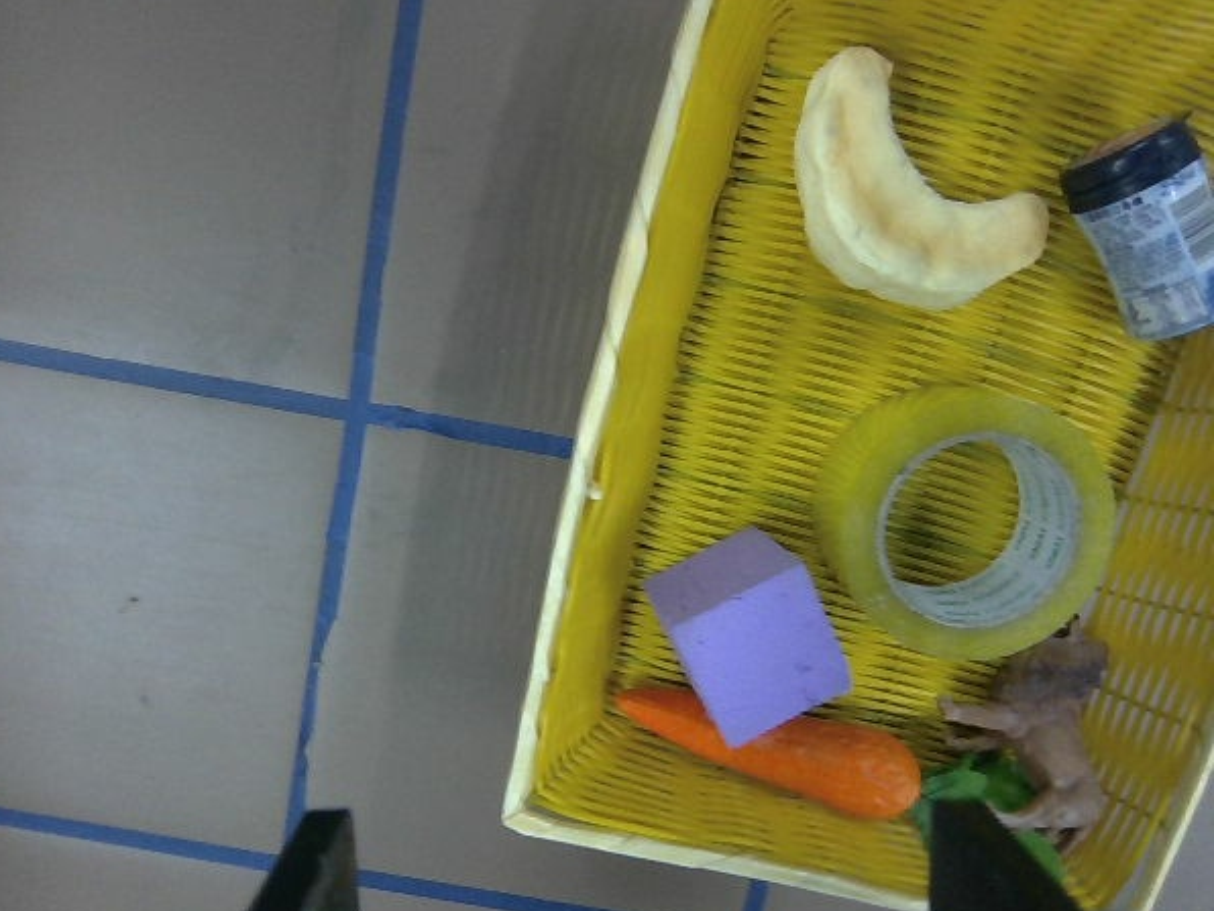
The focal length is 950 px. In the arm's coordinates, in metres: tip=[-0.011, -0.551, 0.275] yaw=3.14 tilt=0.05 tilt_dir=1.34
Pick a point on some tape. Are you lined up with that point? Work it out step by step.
Tape: pixel (980, 616)
Going straight down, the gripper lands at: (606, 535)
Offset right in the picture ≈ 0.156 m
Offset up in the picture ≈ -0.039 m
Picture right, in the arm's axes = (cos(yaw), sin(yaw)) = (cos(3.14), sin(3.14)) = (-1.000, 0.002)
Picture up, in the arm's axes = (-sin(yaw), cos(yaw)) = (-0.002, -1.000)
Move = offset right × picture right + offset up × picture up = 0.156 × (-1.000, 0.002) + (-0.039) × (-0.002, -1.000) = (-0.156, 0.039) m
Goal = tip + move = (-0.011, -0.551) + (-0.156, 0.039) = (-0.167, -0.512) m
Length of the move = √((-0.156)² + 0.039²) = 0.161 m
Lined up (within 0.02 m)? 0.161 ≥ 0.02, so no
